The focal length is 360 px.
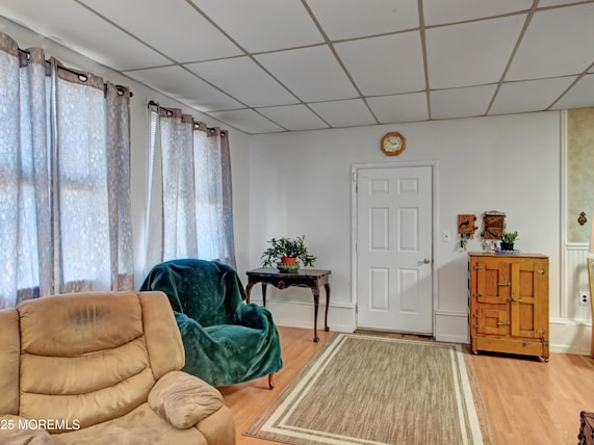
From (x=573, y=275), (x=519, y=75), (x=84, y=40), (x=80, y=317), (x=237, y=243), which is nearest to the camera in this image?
(x=80, y=317)

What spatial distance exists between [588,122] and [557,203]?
0.86 m

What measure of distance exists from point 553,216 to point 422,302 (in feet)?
5.42

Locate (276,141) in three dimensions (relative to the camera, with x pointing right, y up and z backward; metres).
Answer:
(-0.27, 1.07, -4.78)

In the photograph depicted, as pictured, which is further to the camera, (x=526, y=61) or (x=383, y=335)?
(x=383, y=335)

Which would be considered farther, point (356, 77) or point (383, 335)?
point (383, 335)

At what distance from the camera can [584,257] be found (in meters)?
3.58

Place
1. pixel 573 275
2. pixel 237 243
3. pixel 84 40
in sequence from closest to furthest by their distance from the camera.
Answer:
pixel 84 40
pixel 573 275
pixel 237 243

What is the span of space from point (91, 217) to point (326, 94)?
2.16 meters

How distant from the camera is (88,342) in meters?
1.86

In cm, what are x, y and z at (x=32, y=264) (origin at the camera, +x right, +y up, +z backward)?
(-159, -25, -222)

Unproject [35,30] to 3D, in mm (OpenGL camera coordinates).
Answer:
(-1588, 1169, -2241)

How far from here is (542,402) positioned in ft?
8.58

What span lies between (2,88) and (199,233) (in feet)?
6.57

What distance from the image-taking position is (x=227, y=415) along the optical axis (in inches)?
67.1

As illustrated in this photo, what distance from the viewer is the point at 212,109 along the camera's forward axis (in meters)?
3.78

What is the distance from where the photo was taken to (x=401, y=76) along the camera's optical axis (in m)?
2.82

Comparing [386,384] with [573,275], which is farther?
[573,275]

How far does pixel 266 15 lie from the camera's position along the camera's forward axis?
200cm

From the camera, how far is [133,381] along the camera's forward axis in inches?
74.5

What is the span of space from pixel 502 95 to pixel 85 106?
135 inches

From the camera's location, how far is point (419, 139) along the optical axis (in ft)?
13.7

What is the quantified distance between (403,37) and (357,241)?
103 inches
